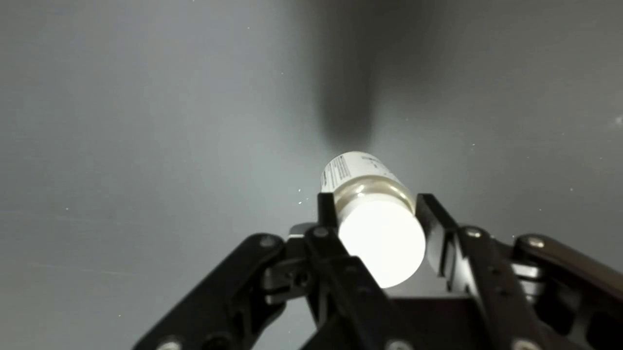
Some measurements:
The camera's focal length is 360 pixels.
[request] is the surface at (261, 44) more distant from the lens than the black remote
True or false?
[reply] can't see any black remote
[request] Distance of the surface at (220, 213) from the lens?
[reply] 36cm
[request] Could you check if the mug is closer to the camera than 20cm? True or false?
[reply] not visible
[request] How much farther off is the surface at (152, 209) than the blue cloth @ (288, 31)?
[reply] not found
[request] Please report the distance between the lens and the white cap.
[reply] 16cm
